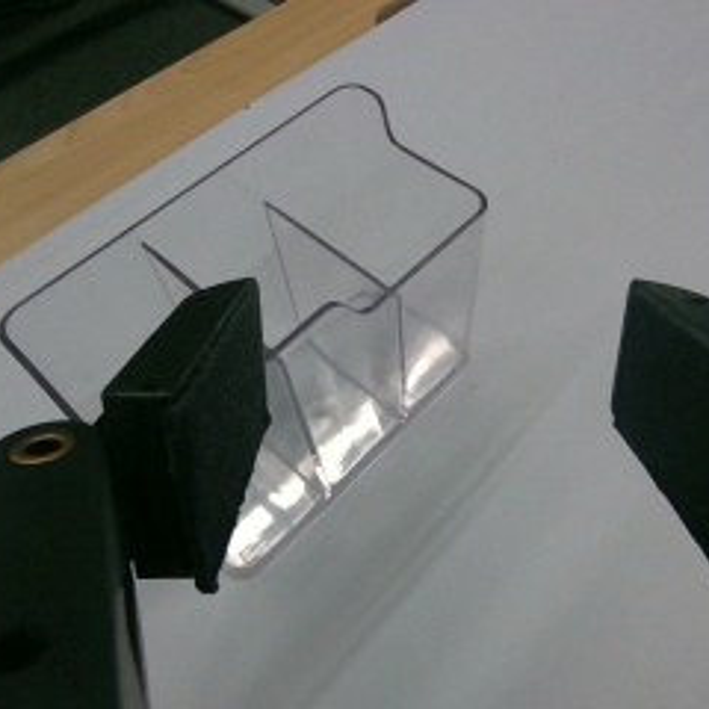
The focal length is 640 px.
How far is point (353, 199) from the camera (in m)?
0.224
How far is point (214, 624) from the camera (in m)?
0.216
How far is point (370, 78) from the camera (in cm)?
37.5
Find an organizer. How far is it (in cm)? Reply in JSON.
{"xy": [288, 196], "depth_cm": 21.2}
